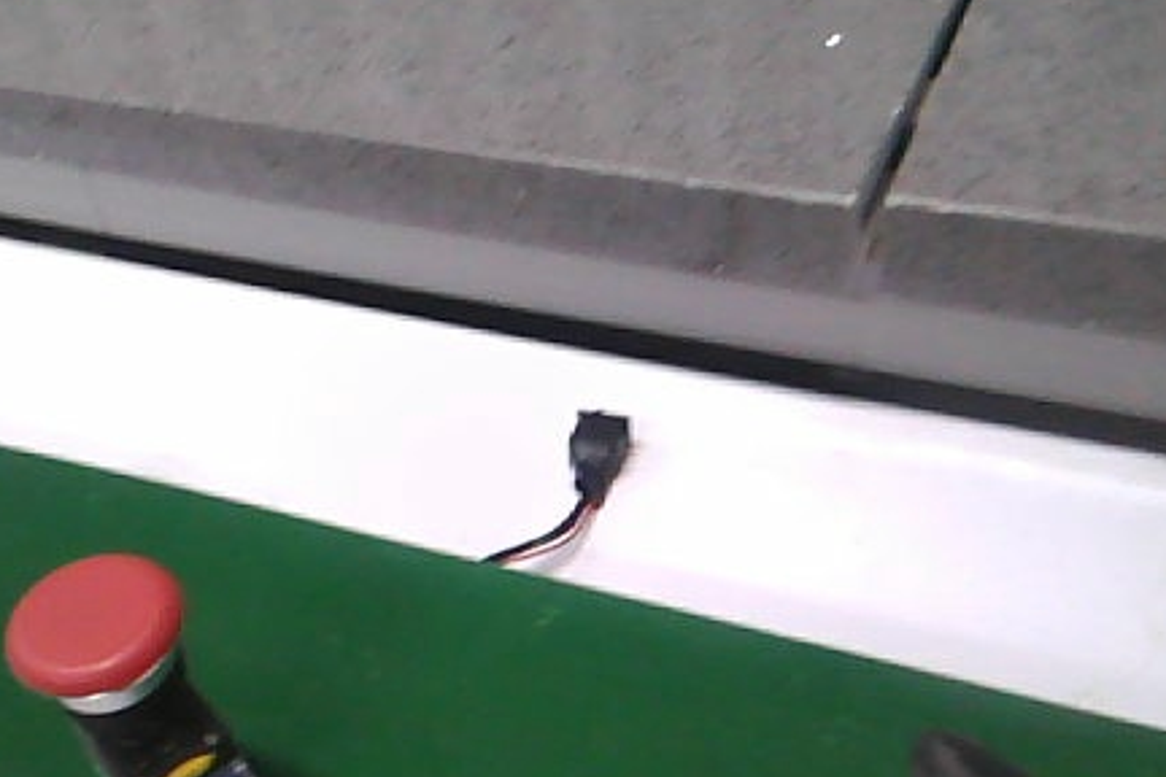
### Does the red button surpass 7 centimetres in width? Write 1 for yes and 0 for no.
0

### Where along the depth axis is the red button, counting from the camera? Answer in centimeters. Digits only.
27.2

